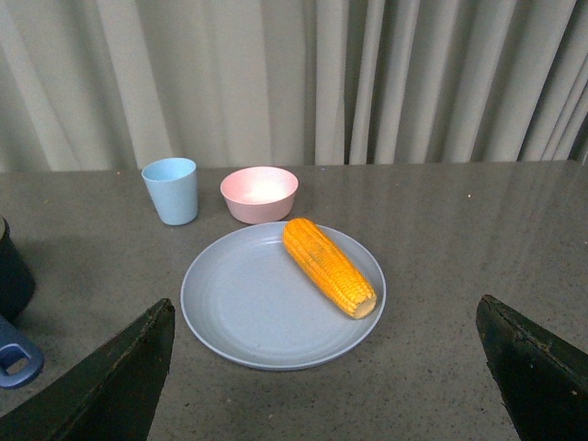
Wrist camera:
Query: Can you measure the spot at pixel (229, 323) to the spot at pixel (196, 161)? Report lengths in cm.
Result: Around 45.1 cm
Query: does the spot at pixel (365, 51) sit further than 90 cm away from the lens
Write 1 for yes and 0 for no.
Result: 0
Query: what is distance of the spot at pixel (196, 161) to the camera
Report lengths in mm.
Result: Around 754 mm
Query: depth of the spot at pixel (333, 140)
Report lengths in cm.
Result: Around 69.9 cm
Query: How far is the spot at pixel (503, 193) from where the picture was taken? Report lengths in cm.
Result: Around 64.9 cm
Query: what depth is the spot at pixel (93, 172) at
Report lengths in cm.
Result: Around 73.8 cm
